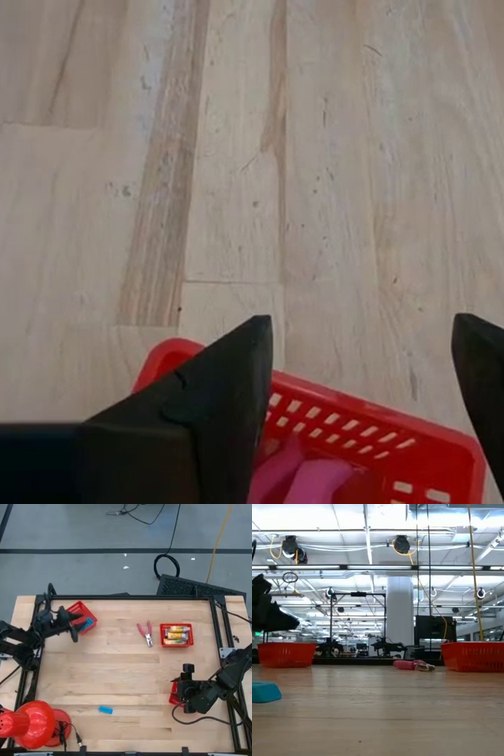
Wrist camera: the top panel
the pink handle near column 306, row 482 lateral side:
left
